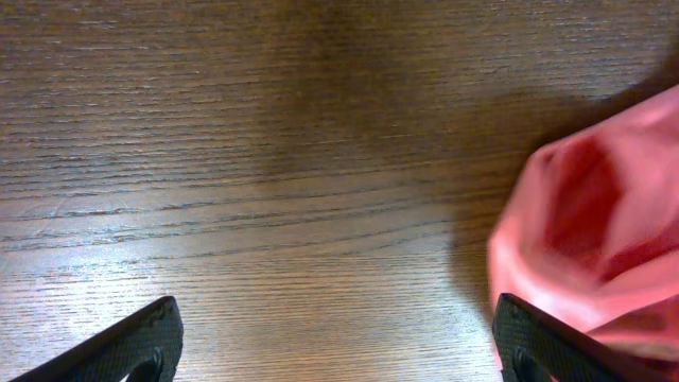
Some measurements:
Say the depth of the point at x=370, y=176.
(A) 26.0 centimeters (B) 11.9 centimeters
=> B
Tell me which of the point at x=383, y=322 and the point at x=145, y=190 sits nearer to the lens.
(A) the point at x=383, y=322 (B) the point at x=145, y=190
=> B
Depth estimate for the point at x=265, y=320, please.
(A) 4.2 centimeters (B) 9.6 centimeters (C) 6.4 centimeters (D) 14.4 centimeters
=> D
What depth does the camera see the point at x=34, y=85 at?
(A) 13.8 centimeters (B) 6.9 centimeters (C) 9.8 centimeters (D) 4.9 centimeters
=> C
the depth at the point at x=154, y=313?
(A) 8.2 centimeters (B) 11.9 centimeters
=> A
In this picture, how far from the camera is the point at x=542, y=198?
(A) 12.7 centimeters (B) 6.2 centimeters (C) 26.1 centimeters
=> A
